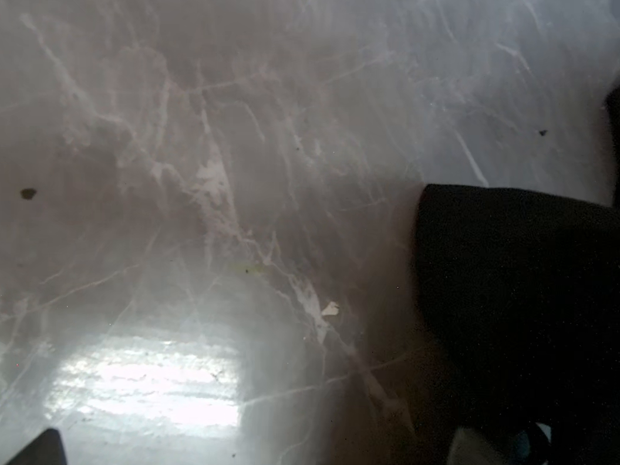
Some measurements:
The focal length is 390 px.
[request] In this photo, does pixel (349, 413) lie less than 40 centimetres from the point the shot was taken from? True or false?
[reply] true
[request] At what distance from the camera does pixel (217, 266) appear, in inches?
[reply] about 5.4 inches
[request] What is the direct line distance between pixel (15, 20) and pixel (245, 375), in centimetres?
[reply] about 13.0 centimetres
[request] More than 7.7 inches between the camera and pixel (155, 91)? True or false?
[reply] false
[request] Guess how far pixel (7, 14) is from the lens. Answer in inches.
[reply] about 3.8 inches
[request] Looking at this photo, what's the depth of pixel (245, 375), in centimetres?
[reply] about 15.0 centimetres
